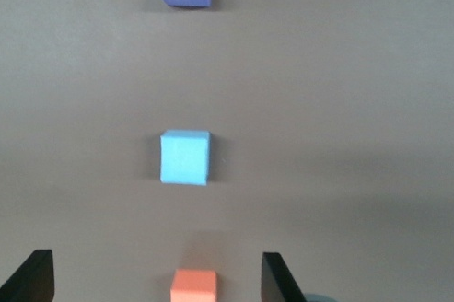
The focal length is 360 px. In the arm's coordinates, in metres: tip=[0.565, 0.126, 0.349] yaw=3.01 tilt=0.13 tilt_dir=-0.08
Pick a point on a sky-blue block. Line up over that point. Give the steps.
Sky-blue block: at (185, 147)
Spot straight below the gripper: (204, 149)
Offset right in the image: about -0.023 m
Offset up in the image: about 0.002 m
Image right, in the arm's axes = (cos(yaw), sin(yaw)) = (cos(3.01), sin(3.01)) = (-0.991, 0.131)
Image up, in the arm's axes = (-sin(yaw), cos(yaw)) = (-0.131, -0.991)
Move = offset right * image right + offset up * image up = -0.023 * (-0.991, 0.131) + 0.002 * (-0.131, -0.991) = (0.023, -0.005) m
New position = tip + move = (0.565, 0.126) + (0.023, -0.005) = (0.588, 0.121) m
Distance to move = sqrt(0.023^2 + (-0.005)^2) = 0.024 m
Lined up to begin with (within 0.02 m)? 0.024 >= 0.02, so no
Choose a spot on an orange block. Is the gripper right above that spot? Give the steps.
Orange block: at (193, 290)
Spot straight below the gripper: (204, 149)
Offset right in the image: about -0.018 m
Offset up in the image: about -0.206 m
Image right, in the arm's axes = (cos(yaw), sin(yaw)) = (cos(3.01), sin(3.01)) = (-0.991, 0.131)
Image up, in the arm's axes = (-sin(yaw), cos(yaw)) = (-0.131, -0.991)
Move = offset right * image right + offset up * image up = -0.018 * (-0.991, 0.131) + (-0.206) * (-0.131, -0.991) = (0.045, 0.202) m
New position = tip + move = (0.565, 0.126) + (0.045, 0.202) = (0.610, 0.328) m
Distance to move = sqrt(0.045^2 + 0.202^2) = 0.207 m
Lined up (within 0.02 m)? 0.207 >= 0.02, so no
